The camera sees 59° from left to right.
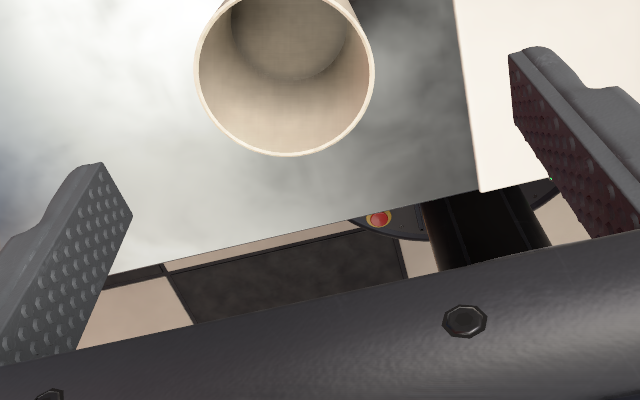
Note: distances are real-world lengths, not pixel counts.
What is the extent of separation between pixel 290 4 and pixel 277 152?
3.10 inches

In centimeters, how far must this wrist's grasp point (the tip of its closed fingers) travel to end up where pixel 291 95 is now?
12.7

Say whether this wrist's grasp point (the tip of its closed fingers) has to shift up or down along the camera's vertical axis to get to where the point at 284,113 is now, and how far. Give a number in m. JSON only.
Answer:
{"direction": "up", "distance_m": 0.024}

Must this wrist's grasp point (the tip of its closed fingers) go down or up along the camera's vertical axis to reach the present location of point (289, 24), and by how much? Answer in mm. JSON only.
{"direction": "up", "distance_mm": 69}

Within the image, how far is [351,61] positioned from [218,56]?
0.06 meters

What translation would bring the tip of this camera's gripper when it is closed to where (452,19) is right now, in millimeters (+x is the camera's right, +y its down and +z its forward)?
(70, -74, 127)

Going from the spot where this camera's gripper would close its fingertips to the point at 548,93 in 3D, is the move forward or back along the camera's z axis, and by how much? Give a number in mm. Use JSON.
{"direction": "back", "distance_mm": 35}

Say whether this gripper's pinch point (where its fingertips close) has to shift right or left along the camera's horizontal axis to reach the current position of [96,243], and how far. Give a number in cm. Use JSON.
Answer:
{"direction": "left", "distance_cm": 5.3}

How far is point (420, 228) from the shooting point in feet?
3.54

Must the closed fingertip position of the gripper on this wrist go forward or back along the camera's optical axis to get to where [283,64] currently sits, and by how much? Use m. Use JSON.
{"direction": "forward", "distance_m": 0.130}

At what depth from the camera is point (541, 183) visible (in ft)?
3.39

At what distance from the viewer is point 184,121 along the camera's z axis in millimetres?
312

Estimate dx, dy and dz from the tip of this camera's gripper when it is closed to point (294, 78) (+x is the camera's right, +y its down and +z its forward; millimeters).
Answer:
(-9, -46, 134)

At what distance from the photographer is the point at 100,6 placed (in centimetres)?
27.6

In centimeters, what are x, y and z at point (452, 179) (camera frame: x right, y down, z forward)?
(7.9, -1.2, 33.6)

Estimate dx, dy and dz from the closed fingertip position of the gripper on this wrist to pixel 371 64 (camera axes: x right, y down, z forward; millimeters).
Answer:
(24, -36, 61)

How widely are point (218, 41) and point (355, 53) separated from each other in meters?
0.06

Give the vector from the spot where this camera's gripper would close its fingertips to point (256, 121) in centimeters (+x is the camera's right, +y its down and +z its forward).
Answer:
(-2.4, -1.9, 9.6)

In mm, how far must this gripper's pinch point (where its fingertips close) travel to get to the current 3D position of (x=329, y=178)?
179

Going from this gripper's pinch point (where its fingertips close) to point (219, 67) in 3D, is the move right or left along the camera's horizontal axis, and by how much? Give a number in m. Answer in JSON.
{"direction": "left", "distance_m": 0.040}
